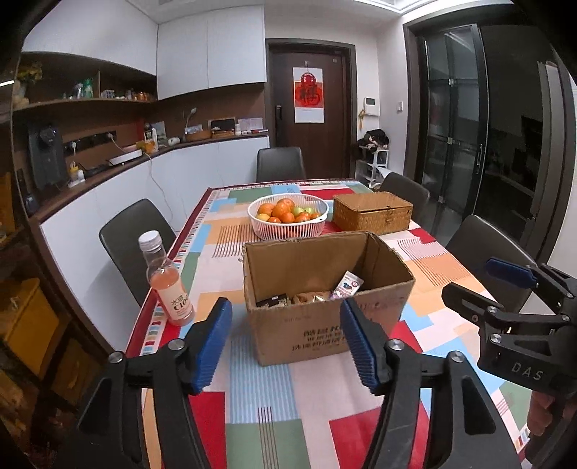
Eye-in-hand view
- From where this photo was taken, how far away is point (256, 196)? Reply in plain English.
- The range from the camera to point (256, 196) is 102.6 cm.
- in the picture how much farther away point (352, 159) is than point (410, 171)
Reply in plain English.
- Depth-wise, point (352, 159) exceeds point (410, 171) by 52.9 cm.
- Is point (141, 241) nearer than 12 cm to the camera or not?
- No
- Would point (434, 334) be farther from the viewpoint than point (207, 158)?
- No
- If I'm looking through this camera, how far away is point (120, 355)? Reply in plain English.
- From the viewpoint of this photo, point (120, 355) is 6.7 cm away.
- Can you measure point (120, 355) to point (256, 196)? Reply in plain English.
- distance from point (120, 355) to point (256, 196) is roughly 100.2 cm
